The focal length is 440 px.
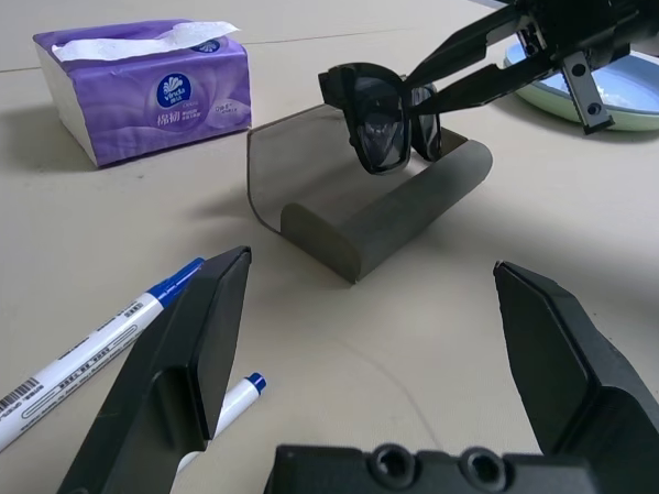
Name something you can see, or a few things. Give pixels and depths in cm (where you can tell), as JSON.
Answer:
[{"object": "folded black sunglasses", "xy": [380, 121], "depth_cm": 22.5}, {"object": "open grey glasses case", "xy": [371, 216]}]

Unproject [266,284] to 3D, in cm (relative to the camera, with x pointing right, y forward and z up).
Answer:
(-3.2, 22.3, -1.9)

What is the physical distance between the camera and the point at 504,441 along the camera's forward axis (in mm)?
168

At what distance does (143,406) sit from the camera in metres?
0.069

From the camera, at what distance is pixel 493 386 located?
0.186m

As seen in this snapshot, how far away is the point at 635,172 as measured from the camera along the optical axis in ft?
1.123

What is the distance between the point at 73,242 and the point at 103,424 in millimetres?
202

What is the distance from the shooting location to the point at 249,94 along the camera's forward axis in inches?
12.83

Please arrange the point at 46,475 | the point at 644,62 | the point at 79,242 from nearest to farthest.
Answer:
the point at 46,475 < the point at 79,242 < the point at 644,62

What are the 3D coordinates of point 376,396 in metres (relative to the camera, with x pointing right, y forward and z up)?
(0.020, 0.179, -0.062)

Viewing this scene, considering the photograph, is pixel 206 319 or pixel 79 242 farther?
pixel 79 242

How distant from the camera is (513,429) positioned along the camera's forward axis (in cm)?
17.2

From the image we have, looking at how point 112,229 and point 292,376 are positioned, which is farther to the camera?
point 112,229

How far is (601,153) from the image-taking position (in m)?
0.363

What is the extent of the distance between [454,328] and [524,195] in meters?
0.145

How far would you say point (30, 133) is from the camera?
31.6 cm

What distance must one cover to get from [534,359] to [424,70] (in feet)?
0.624

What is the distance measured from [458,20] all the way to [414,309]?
566 mm
